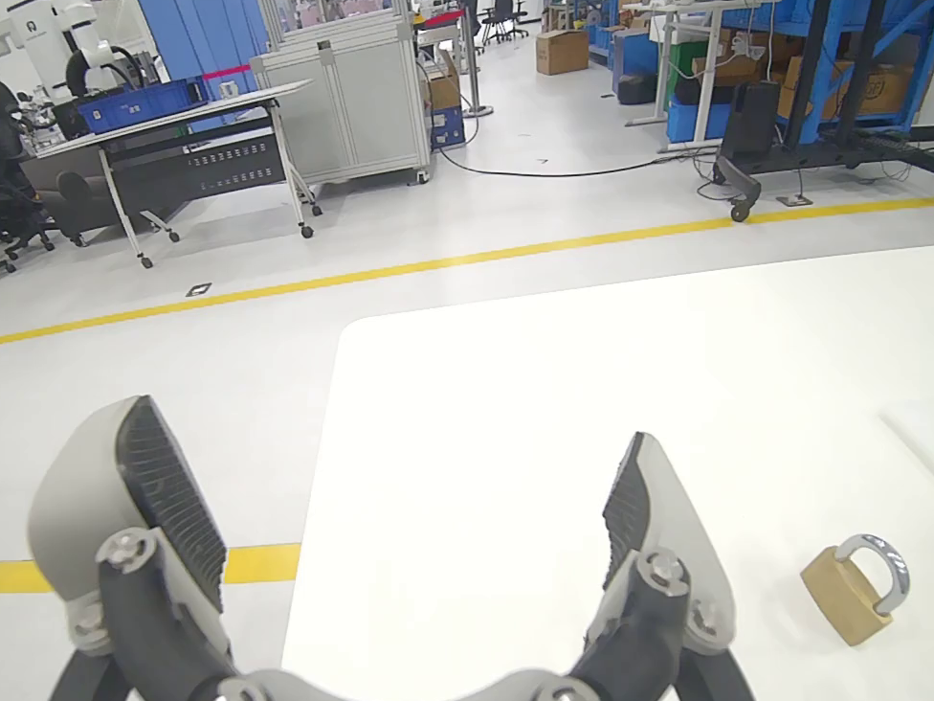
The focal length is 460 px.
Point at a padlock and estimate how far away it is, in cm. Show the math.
Pixel: (844, 595)
Edge pixels: (834, 547), (890, 622)
Apparent size = √((890 - 834)² + (622 - 547)²) = 94 px
Physical size ≈ 4.5 cm
Depth = focal length · physical size / apparent size = 460 · 4.5 / 94 = 22.0 cm
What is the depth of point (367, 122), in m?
2.851
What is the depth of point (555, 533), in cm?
31.0
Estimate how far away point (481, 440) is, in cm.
37.7
